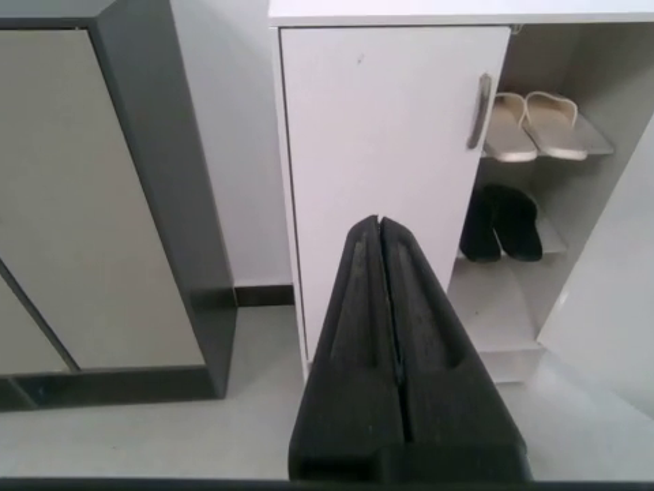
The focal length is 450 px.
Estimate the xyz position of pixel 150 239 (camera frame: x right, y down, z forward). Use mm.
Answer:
(-257, -9, 660)

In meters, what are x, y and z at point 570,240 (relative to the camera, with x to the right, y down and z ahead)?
(0.437, -0.009, 0.792)

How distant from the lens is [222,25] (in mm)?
740

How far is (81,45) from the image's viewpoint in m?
0.480

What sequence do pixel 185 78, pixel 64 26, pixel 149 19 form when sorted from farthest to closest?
pixel 185 78, pixel 149 19, pixel 64 26

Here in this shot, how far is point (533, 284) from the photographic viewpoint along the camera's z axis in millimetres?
944

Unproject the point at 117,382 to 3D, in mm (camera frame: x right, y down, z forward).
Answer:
(-433, 283, 934)

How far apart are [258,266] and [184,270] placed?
1.230ft

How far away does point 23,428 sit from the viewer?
3.186 feet

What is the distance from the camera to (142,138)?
1.898 ft

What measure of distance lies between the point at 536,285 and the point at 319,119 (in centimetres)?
64.2

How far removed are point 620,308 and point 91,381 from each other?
101.2 cm

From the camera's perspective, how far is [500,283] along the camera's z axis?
1.034 metres

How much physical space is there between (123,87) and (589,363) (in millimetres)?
901

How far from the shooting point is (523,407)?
3.208ft

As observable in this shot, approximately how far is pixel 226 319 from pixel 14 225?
19.52 inches

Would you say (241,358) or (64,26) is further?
(241,358)

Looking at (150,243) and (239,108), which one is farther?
(239,108)

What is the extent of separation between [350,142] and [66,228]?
0.422 m

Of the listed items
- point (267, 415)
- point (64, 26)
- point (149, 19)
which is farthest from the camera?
point (267, 415)

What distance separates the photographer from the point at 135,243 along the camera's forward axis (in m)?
0.664

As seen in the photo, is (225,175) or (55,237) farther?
(225,175)

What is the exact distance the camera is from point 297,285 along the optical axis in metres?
0.732
